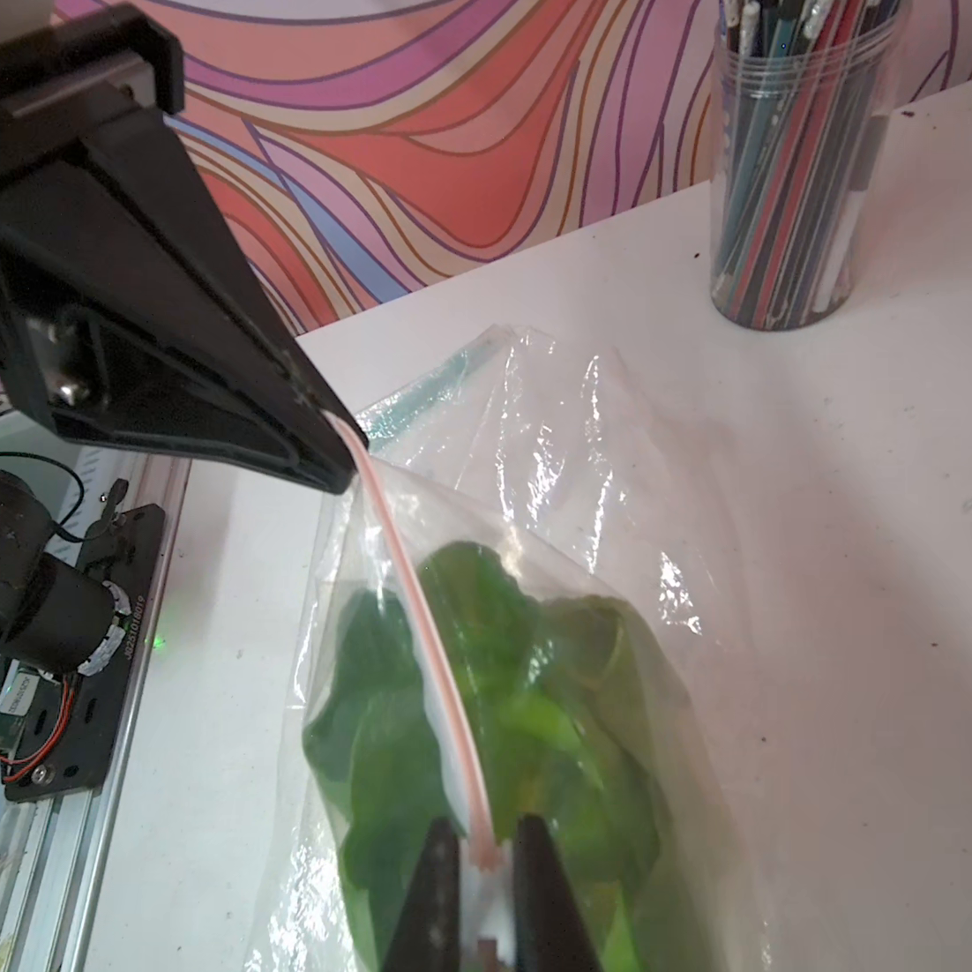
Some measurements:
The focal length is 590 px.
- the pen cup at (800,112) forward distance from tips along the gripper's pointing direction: 27.2 centimetres
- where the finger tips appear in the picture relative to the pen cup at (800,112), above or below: below
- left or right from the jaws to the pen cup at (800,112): right
